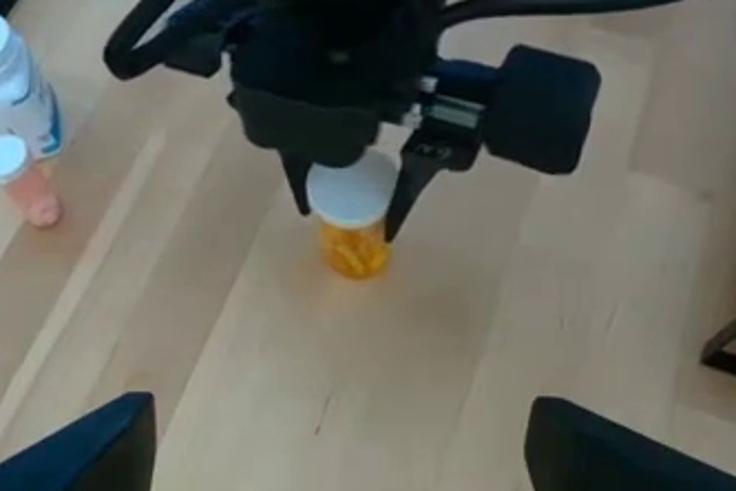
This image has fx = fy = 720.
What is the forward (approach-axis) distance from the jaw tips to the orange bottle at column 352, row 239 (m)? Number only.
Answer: 0.26
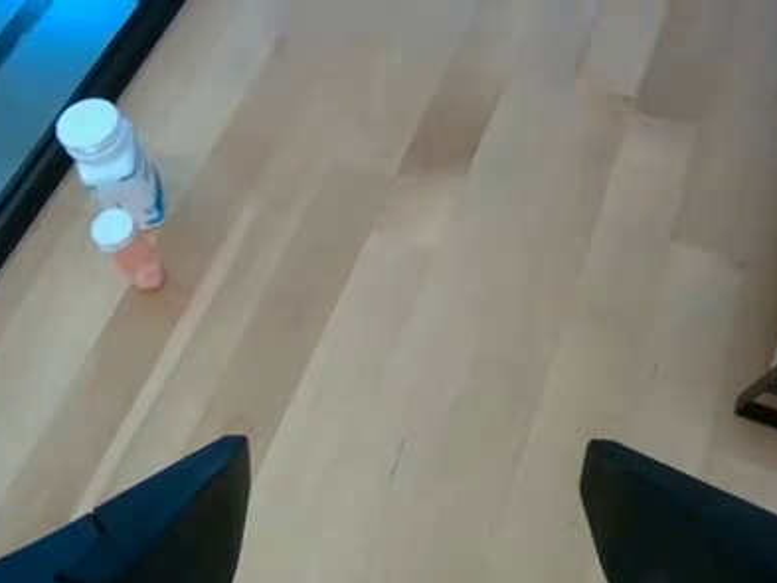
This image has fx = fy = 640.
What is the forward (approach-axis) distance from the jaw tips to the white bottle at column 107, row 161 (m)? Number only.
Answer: 0.32
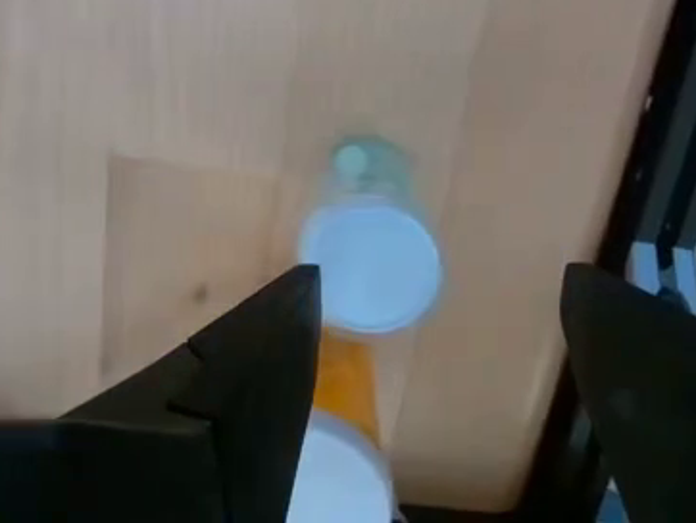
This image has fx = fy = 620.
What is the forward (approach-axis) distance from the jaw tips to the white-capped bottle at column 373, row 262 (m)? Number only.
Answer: 0.01
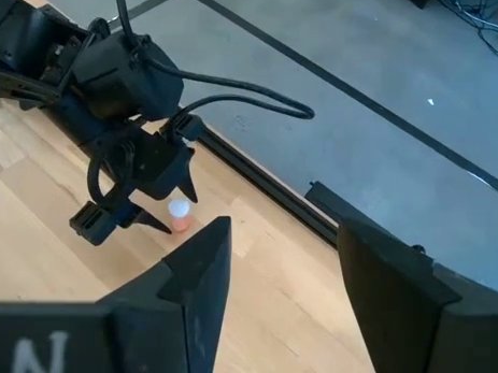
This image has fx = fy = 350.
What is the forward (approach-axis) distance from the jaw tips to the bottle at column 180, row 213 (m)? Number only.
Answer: 0.30
